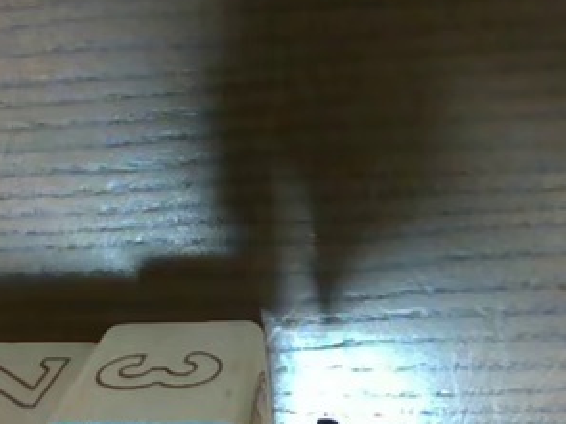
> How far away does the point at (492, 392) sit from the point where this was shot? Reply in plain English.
Roughly 11.4 cm from the viewpoint.
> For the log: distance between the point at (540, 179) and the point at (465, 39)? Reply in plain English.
Straight line: 2.6 cm.
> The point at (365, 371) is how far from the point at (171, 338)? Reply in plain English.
Roughly 3.6 cm.
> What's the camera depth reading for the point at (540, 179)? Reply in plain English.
About 10.2 cm.
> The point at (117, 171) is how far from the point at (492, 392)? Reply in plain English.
Straight line: 7.9 cm.
